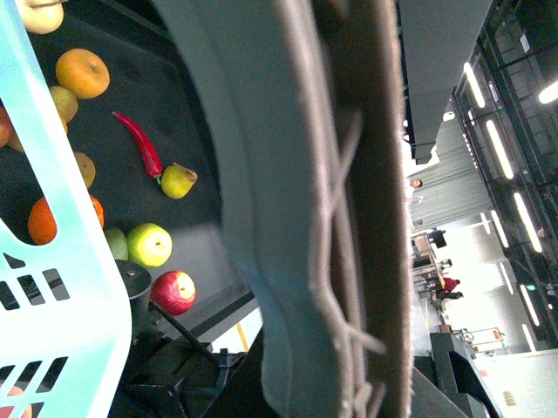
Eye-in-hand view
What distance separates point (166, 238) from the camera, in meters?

around 0.619 m

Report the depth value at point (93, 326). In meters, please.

around 0.214 m

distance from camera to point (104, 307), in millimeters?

around 216 mm

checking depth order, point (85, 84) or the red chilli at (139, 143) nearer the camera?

point (85, 84)

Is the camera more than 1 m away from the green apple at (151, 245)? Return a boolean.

false

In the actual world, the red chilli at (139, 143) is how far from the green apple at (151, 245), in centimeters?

around 23.9 cm

